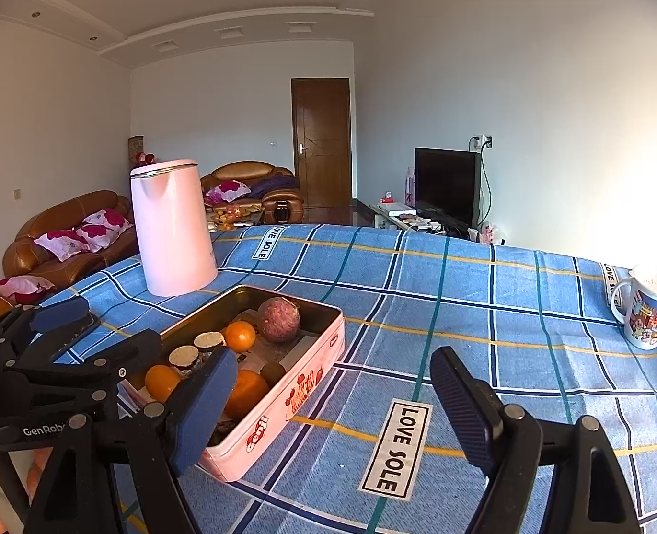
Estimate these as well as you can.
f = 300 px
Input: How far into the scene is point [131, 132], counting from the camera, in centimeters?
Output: ~348.9 centimeters
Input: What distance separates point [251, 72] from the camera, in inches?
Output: ~140.5 inches
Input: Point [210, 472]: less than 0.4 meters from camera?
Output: yes
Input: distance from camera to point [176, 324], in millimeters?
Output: ~279 millimeters
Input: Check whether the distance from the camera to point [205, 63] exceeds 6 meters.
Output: no
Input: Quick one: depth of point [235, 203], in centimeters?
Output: ~322.3 centimeters
